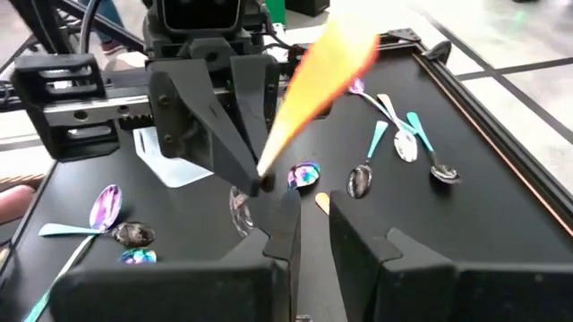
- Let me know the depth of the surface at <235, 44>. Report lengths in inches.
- 7.3 in
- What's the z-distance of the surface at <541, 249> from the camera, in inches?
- 13.8 in
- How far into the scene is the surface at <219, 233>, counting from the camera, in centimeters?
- 39.6 cm
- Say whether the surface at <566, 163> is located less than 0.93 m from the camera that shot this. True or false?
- false
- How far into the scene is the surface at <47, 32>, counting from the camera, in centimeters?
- 47.1 cm
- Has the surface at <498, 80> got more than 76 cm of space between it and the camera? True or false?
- true
